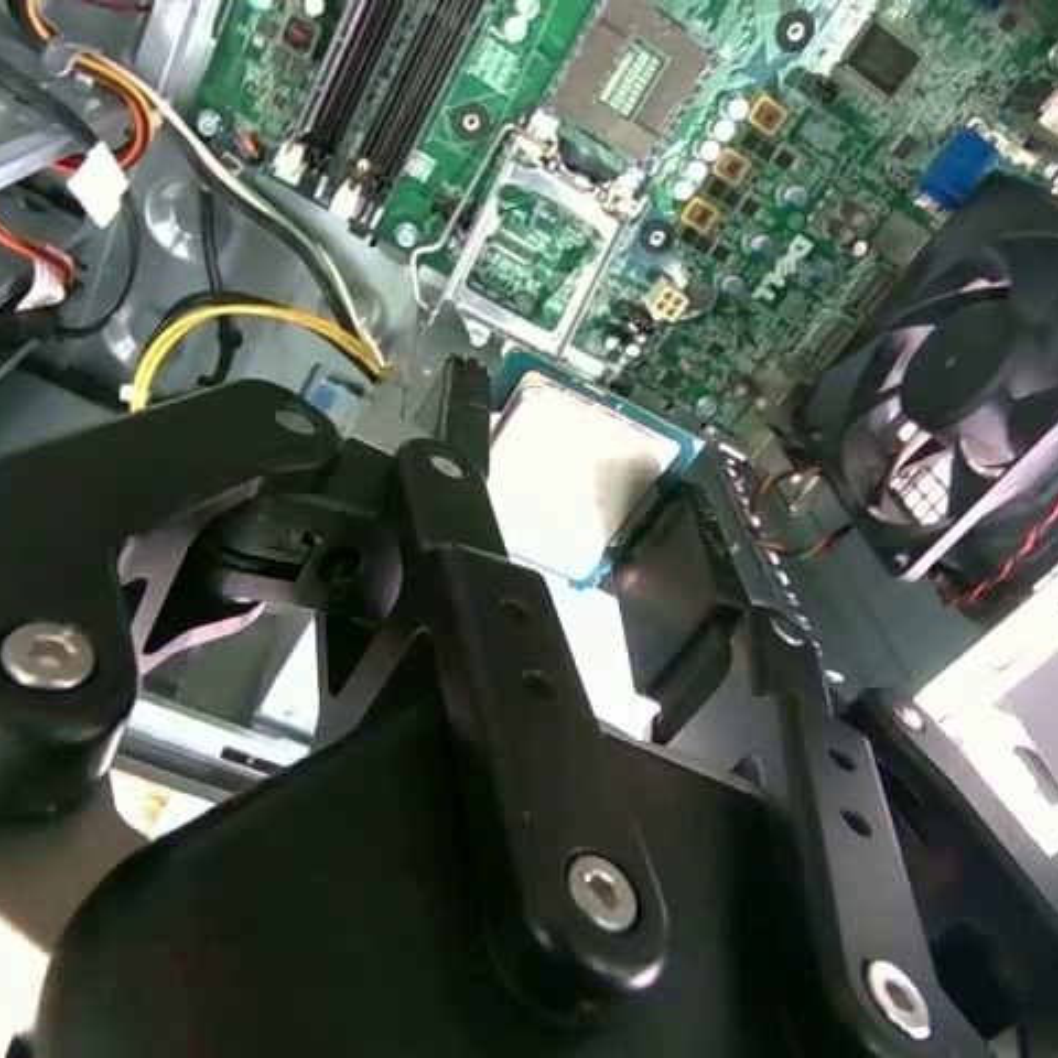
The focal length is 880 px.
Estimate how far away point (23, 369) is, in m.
0.324
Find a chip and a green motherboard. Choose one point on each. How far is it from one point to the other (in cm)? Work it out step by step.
Chip: pixel (884, 60), depth ≈ 27.8 cm
Green motherboard: pixel (757, 137), depth ≈ 28.9 cm
Gap across the image ≈ 4.3 cm
Depth gap = 28.9 - 27.8 = 1.1 cm
Distance = √(gap across the image² + depth gap²) = √(4.3² + 1.1²) = 4.4 cm
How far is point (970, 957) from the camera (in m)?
0.093
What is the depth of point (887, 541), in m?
0.224
